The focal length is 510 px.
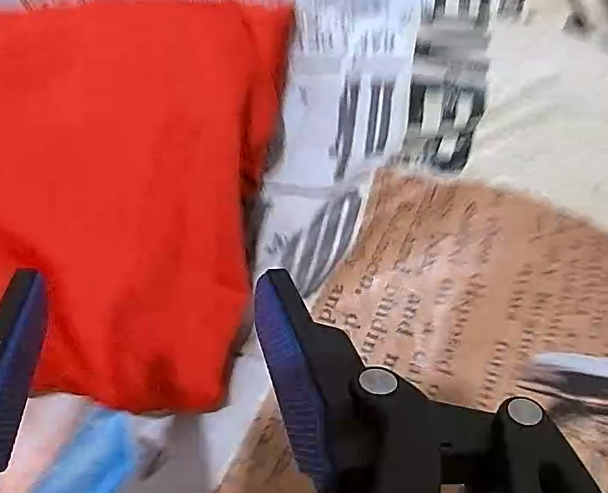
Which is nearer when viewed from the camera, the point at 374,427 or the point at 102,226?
the point at 374,427

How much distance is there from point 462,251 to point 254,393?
0.098 m

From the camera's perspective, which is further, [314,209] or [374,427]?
[314,209]

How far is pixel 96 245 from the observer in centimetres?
21.0

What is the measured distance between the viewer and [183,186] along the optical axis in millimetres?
218

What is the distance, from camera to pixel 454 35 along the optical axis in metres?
0.242

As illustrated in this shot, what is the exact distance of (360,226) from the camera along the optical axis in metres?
0.217

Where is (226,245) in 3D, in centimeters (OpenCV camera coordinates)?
(-3.3, -0.1, 22.0)

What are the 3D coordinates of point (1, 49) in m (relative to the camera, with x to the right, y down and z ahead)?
(-0.168, -0.110, 0.236)

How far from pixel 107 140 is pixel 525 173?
0.192 metres

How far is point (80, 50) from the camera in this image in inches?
9.21

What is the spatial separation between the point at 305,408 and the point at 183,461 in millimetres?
134

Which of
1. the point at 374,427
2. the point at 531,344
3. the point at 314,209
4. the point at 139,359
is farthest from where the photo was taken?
the point at 314,209

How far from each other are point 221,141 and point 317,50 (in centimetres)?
8.3

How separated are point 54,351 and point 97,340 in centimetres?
2.8

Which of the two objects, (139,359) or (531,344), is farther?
(139,359)

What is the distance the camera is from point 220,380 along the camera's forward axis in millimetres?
203

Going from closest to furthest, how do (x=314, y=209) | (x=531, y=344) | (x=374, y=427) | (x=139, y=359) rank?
(x=374, y=427), (x=531, y=344), (x=139, y=359), (x=314, y=209)

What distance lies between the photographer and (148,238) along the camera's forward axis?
21.1cm

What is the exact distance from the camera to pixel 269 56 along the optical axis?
255mm

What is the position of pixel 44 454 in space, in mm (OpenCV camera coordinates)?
(-118, 108, 215)

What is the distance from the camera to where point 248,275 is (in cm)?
23.7

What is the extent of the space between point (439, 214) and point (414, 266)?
25mm
